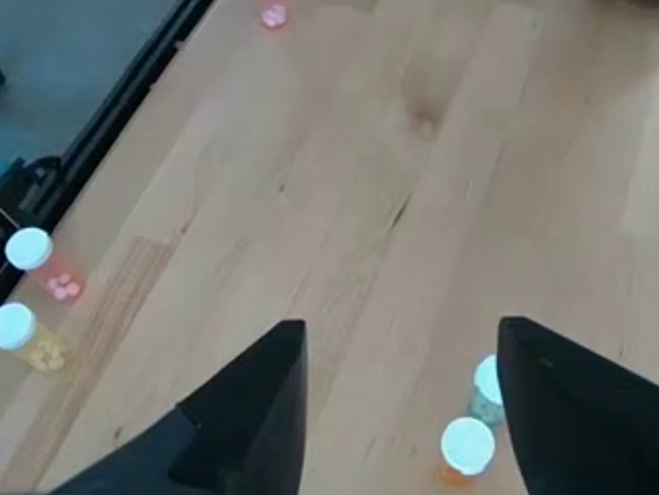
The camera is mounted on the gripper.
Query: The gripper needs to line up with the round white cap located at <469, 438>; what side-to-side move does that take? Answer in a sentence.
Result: To be in line with the round white cap located at <469, 438>, the fingertips should slide 0.051 m right.
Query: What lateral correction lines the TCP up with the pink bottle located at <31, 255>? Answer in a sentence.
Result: To line the gripper up with the pink bottle located at <31, 255>, it needs to move 0.207 m left.
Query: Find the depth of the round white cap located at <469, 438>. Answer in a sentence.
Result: In camera coordinates, the round white cap located at <469, 438> has a depth of 0.332 m.
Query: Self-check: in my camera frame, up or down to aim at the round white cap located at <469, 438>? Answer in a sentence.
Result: In this camera frame, the fingers aim at the round white cap located at <469, 438> once they move down.
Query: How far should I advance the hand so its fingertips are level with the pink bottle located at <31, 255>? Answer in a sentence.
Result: The pink bottle located at <31, 255> lies ahead of the gripper tips, along the gripper axis, by 0.282 m.
